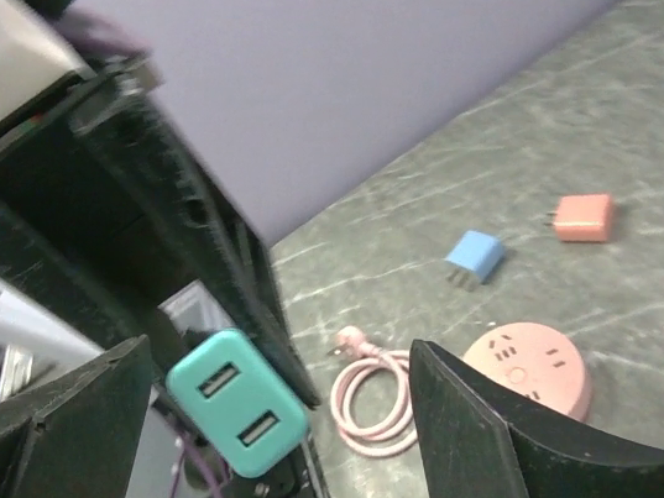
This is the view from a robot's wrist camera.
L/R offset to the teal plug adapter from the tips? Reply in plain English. The lateral move that lines the hand up with the teal plug adapter is 1.6 cm left.
